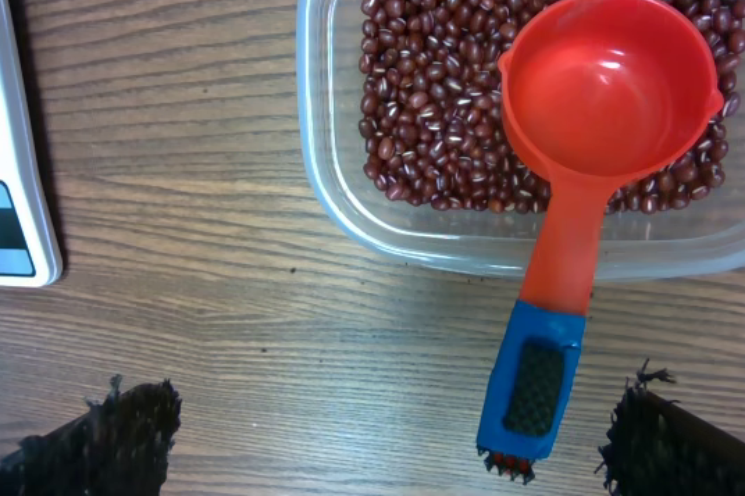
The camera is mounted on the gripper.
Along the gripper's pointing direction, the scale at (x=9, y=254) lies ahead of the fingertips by 6.0 in.
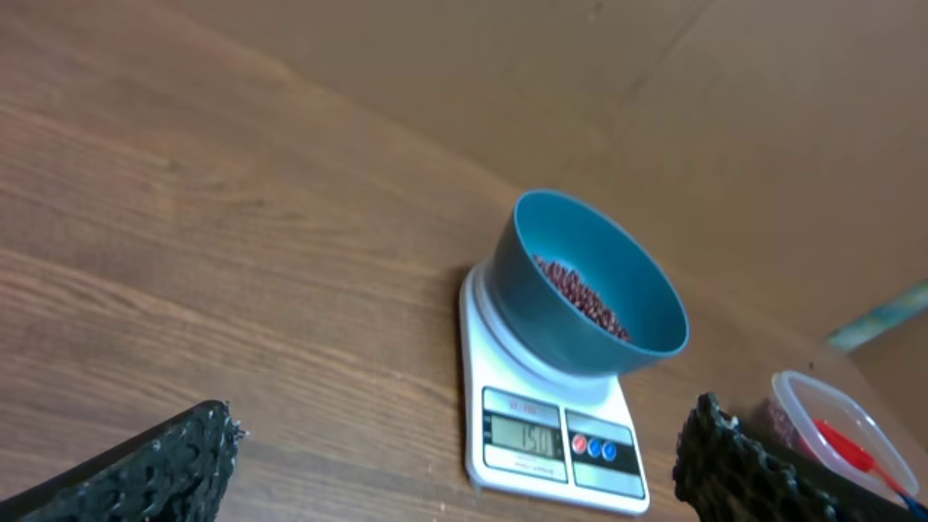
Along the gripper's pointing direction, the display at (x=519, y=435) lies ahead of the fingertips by 6.4 in.
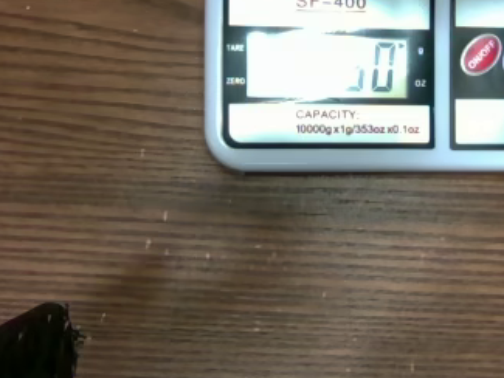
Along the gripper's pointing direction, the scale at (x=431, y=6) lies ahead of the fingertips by 3.9 in.
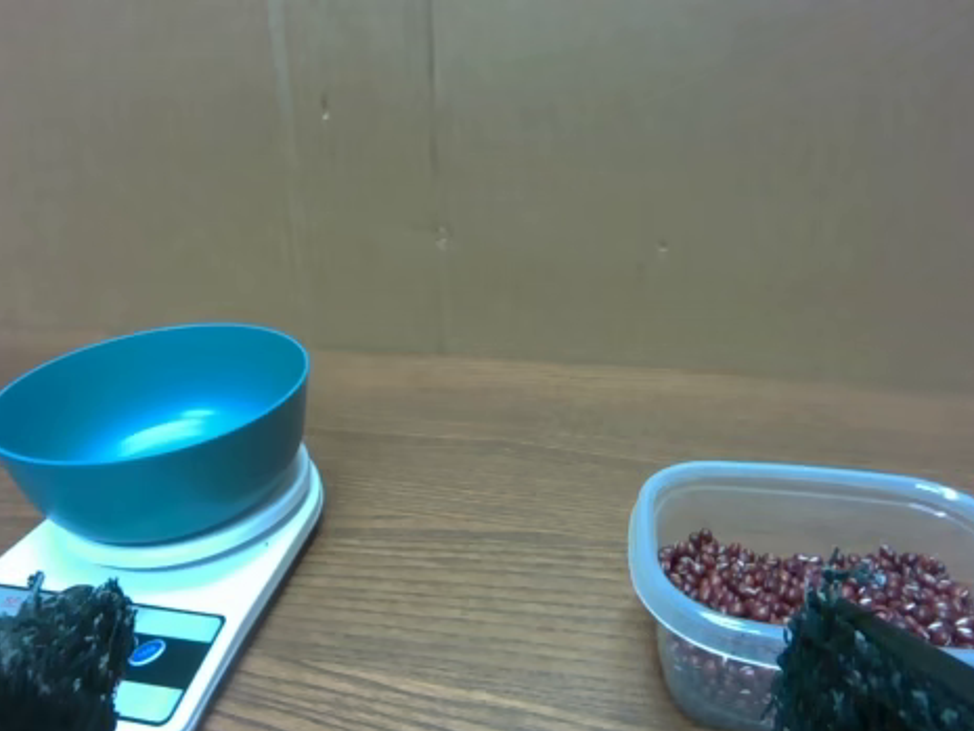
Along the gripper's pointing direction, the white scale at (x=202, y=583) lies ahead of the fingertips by 7.6 in.
